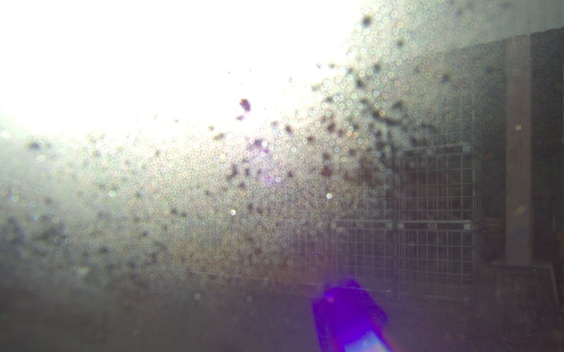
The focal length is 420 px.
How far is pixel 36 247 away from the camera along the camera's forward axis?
15.0 m

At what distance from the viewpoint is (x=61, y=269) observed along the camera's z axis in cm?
1119

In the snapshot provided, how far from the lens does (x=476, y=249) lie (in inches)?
273

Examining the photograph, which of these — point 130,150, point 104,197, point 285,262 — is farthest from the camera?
point 130,150

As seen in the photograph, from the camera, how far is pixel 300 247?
934 cm

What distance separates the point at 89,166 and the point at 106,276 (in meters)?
21.4

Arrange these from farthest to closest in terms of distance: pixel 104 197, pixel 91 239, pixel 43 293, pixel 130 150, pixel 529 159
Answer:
1. pixel 130 150
2. pixel 104 197
3. pixel 91 239
4. pixel 43 293
5. pixel 529 159

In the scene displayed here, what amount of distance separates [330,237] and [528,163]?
166 inches

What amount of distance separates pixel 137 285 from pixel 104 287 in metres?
0.62

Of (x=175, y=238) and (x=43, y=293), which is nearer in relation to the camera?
(x=43, y=293)

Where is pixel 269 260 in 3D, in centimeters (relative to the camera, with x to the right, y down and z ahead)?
(-28, 192, 982)

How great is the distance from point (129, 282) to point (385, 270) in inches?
217

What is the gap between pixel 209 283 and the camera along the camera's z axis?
28.5 ft

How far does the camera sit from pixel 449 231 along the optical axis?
7.69 m

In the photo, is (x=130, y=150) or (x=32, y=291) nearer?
(x=32, y=291)

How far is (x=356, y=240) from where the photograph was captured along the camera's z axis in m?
8.39

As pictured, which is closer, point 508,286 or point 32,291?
point 508,286

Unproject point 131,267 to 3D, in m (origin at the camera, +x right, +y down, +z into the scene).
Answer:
(-4.01, 2.37, 11.12)

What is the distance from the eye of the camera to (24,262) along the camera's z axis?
501 inches

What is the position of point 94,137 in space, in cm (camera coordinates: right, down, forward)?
(-923, -180, 2097)

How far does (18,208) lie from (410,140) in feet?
85.5

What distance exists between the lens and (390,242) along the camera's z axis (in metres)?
8.25

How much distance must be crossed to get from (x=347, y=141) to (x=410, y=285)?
2.96m
